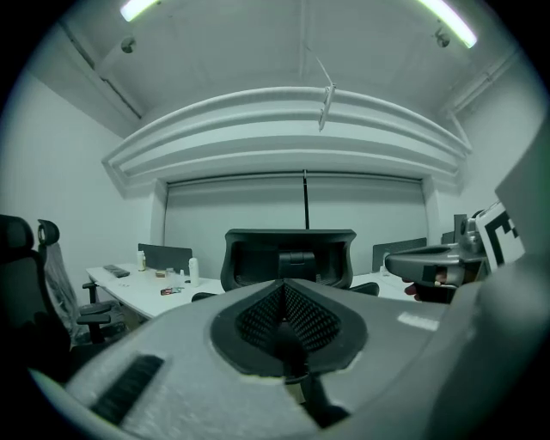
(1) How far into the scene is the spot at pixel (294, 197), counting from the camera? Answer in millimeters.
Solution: 1250 mm.
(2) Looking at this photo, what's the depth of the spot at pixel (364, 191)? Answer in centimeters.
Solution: 122.1 cm.
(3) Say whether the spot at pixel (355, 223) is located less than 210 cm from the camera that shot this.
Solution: Yep.
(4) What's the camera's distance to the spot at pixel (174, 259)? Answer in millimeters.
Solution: 912 mm.
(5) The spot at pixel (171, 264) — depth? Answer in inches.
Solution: 35.6 in.
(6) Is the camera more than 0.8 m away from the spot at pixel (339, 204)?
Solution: Yep.
